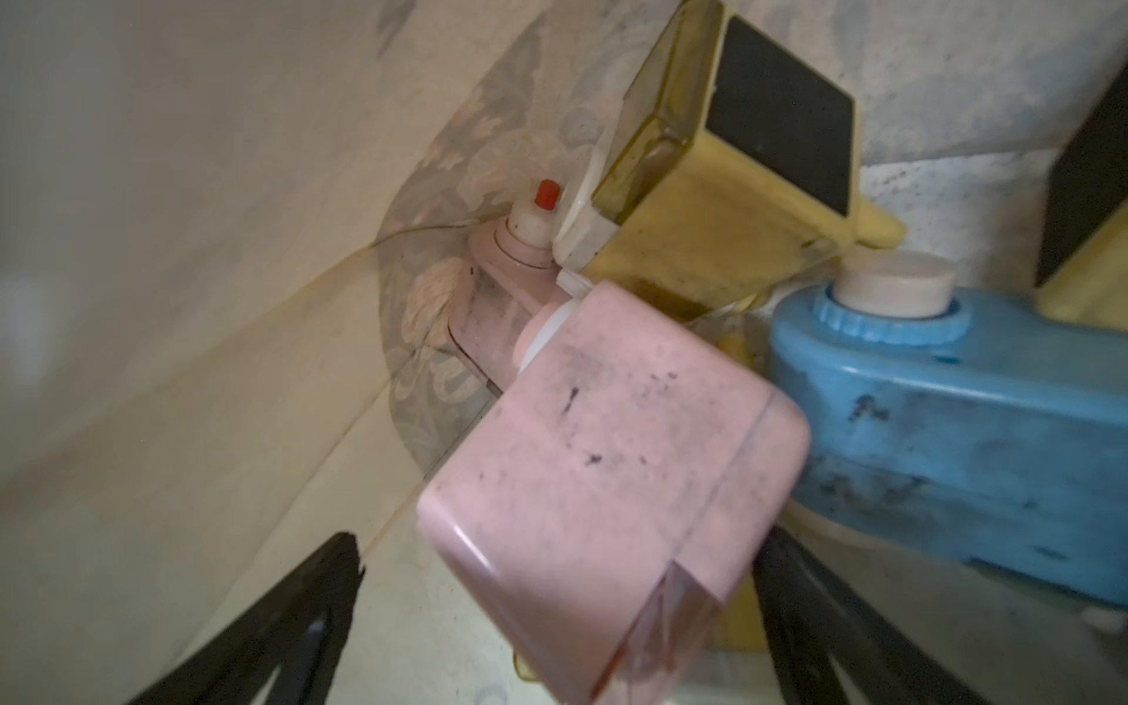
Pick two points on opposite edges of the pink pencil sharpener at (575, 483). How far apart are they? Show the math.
Real size ~ 6.0 cm
Edges: (480, 422), (735, 588)
Apparent size = sqrt((735 - 480)**2 + (588 - 422)**2) = 304 px
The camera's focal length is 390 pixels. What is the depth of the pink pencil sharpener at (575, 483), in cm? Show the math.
Distance from the camera = focal length * real size / apparent size = 390 * 6.0 / 304 = 7.7 cm
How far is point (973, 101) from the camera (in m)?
0.11
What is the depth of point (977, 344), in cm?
9.7
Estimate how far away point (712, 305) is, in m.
0.13
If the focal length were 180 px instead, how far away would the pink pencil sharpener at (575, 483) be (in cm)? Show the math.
Distance from the camera = focal length * real size / apparent size = 180 * 6.0 / 304 = 3.6 cm
